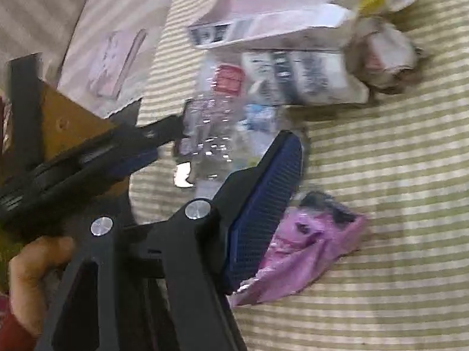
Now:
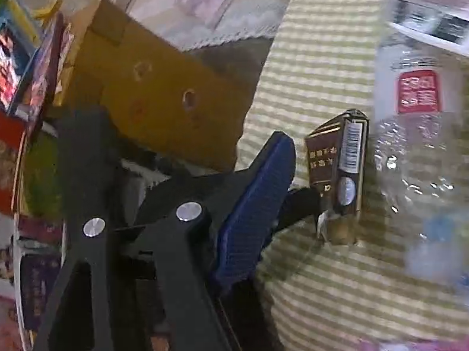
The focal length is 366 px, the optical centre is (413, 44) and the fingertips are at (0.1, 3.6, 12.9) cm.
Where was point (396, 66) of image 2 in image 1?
[210, 73]
